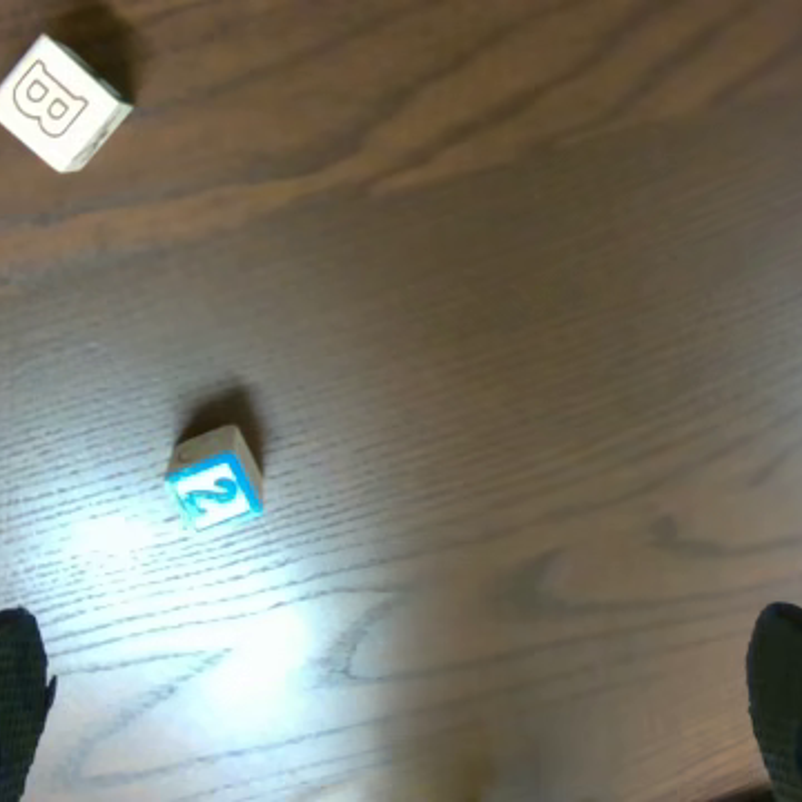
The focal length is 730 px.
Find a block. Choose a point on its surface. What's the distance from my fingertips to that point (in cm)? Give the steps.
Where the fingertips would meet: at (384, 663), depth ≈ 9.5 cm
Block: at (59, 108), depth ≈ 22.8 cm
Ahead = object depth − fingertip depth = 22.8 − 9.5 = 13.3 cm
Right of the fingertips ≈ -10.4 cm
Down from the fingertips ≈ -12.7 cm
Total distance = √(ahead² + right² + down²) = √(13.3² + (-10.4)² + (-12.7)²) = 21.1 cm
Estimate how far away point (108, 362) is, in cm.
28.6
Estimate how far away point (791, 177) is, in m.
0.305
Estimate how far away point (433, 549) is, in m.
0.336
